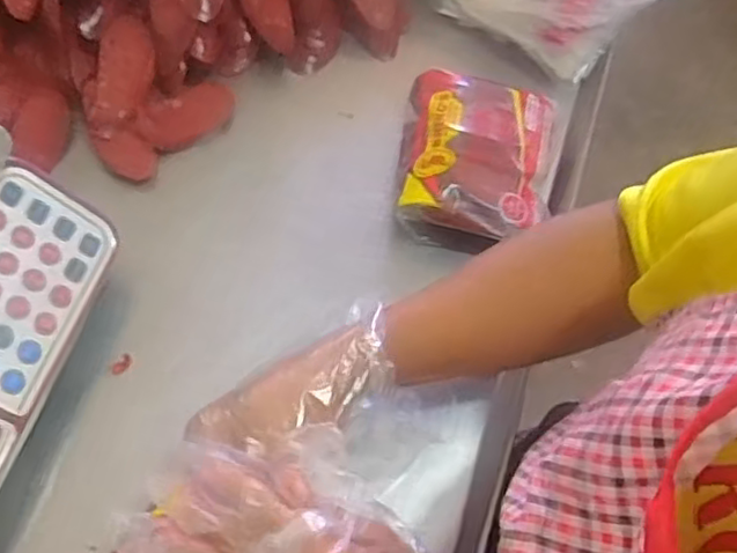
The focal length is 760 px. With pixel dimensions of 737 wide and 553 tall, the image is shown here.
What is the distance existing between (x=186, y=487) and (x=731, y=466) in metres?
0.237

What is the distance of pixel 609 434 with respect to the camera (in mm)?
291

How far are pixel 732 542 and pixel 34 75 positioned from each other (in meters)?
0.525

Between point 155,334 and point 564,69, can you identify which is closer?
point 155,334

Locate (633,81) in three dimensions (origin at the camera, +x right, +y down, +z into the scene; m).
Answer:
(0.685, -0.505, 1.997)

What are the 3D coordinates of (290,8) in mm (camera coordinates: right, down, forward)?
(-61, -212, 596)

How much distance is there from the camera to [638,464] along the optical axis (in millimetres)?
280

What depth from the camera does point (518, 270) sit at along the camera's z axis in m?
0.400

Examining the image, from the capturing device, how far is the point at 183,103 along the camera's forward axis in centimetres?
57.1

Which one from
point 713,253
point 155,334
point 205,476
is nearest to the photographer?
point 713,253

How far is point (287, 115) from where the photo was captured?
1.936 ft

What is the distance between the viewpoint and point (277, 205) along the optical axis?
0.546m

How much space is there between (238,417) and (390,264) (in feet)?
0.646

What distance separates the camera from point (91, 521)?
0.425 metres

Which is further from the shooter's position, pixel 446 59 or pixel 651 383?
pixel 446 59

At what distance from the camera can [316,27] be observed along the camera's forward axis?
0.615 metres

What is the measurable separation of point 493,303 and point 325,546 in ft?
0.495

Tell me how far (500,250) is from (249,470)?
0.175m

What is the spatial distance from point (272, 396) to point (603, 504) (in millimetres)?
169

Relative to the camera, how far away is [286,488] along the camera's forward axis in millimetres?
354

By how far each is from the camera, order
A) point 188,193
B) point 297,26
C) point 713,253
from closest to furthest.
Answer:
point 713,253
point 188,193
point 297,26

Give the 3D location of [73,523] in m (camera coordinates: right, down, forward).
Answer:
(-0.170, 0.142, 0.427)
